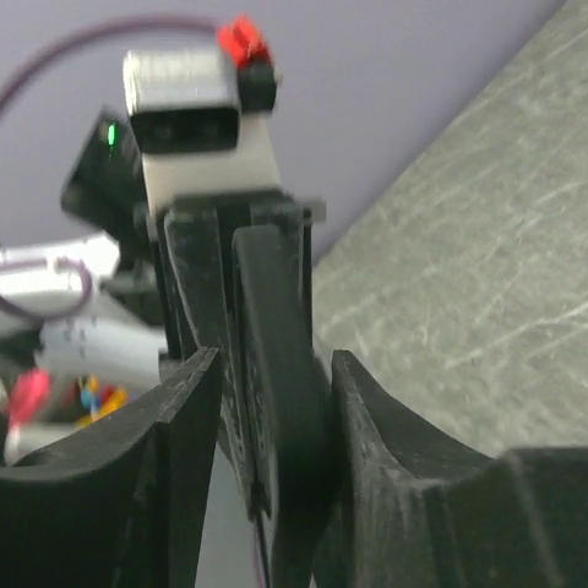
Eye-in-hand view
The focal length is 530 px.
Straight-line range from the fingertips to the marble at pixel (557, 290): 44.1 cm.
